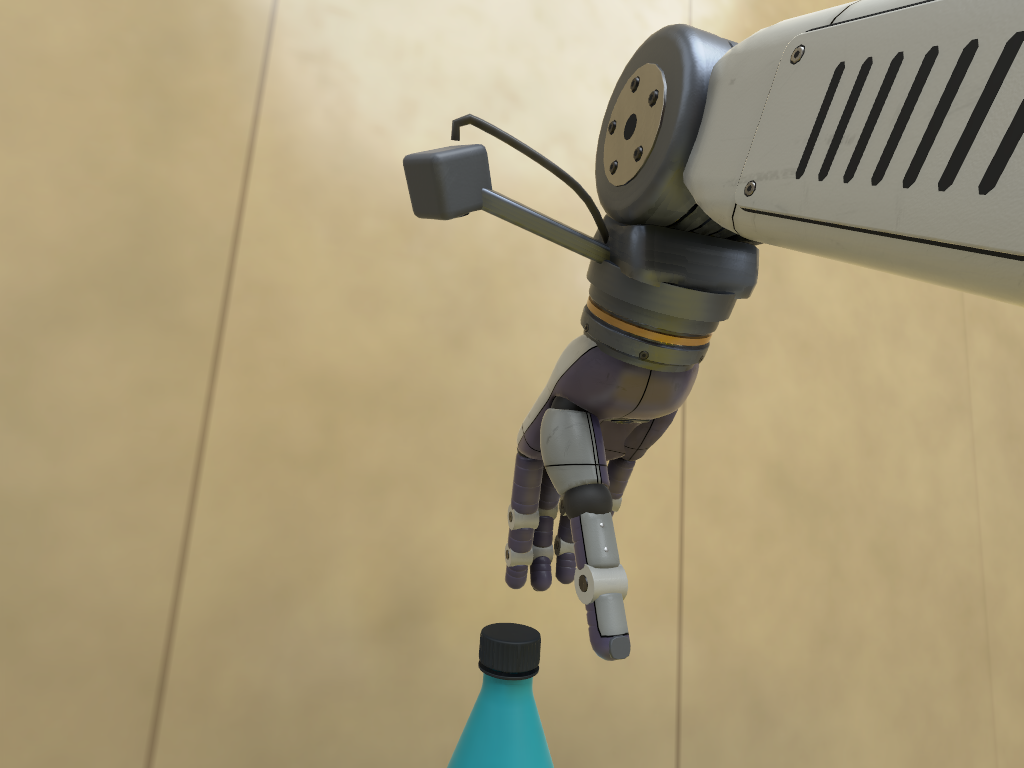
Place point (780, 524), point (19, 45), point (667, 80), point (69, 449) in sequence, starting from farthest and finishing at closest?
point (780, 524)
point (19, 45)
point (69, 449)
point (667, 80)

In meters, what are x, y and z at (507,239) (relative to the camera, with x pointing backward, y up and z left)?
(-0.504, 0.146, 0.005)

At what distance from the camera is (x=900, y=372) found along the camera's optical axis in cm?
64.3

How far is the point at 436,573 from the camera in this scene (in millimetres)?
442

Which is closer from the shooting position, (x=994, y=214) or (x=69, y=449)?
(x=994, y=214)

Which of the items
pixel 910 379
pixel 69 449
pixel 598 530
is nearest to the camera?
pixel 598 530

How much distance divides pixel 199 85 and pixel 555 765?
681 mm

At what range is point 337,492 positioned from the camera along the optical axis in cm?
42.7

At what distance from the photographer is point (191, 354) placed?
1.338 ft

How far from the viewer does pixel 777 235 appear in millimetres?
132

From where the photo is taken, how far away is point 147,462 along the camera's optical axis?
1.278 ft

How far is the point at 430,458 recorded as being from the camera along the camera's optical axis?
0.454 m

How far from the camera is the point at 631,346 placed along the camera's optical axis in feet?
0.690

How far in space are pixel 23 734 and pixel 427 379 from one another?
1.240 ft

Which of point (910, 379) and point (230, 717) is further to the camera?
point (910, 379)

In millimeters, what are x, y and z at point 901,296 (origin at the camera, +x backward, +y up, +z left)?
(-662, 116, -516)

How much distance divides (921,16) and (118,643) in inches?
20.87

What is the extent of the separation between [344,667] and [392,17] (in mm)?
605

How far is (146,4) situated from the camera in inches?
17.02

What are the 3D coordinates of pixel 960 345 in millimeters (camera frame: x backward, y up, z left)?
(-683, 53, -613)

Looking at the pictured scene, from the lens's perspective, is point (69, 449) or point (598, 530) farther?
point (69, 449)

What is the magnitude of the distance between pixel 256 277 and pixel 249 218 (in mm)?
53

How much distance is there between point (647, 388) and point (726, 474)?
37.7cm
